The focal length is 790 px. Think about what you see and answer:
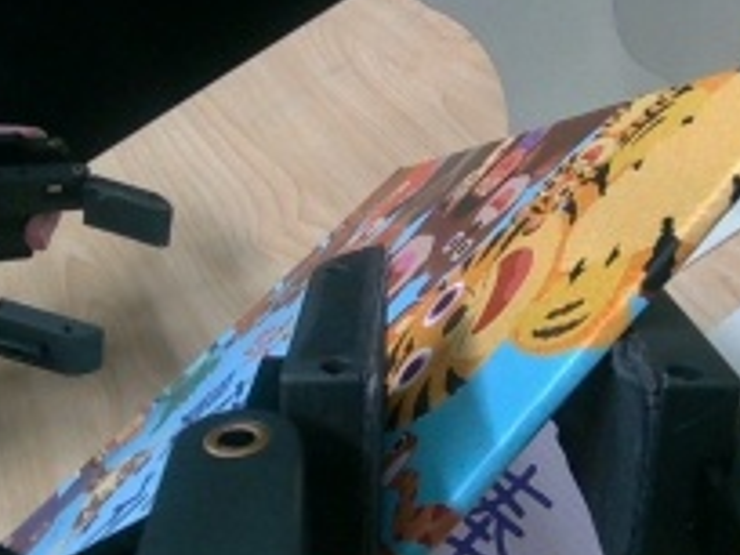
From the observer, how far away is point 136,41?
948 mm

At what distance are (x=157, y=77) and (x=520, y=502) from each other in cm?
84.8

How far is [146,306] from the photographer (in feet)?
1.39

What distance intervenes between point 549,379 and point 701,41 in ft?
0.75

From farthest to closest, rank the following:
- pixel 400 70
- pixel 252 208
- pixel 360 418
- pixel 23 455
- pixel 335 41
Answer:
pixel 335 41
pixel 400 70
pixel 252 208
pixel 23 455
pixel 360 418

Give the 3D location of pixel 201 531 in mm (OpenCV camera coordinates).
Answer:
(-13, 19, 60)

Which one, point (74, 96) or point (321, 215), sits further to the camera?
point (74, 96)

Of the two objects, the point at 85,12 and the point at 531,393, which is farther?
the point at 85,12

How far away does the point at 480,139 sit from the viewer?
0.41 meters

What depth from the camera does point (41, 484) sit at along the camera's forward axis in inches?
14.33

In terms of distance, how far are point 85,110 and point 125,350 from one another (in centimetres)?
64.1

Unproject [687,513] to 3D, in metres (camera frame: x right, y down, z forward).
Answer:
(0.031, 0.023, 0.077)

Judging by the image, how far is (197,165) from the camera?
0.51 m

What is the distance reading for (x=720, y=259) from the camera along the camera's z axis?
0.31m

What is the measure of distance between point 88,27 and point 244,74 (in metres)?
0.44

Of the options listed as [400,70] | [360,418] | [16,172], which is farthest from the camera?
[400,70]

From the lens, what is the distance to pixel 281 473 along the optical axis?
0.07 metres

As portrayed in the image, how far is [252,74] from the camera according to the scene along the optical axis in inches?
22.17

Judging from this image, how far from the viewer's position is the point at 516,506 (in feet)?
0.85

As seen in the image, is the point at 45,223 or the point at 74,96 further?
the point at 74,96

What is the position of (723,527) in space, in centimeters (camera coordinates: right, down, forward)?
(3.3, 2.3, 7.1)

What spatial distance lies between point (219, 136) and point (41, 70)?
1.664ft

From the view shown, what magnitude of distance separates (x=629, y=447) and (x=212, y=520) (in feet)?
0.14
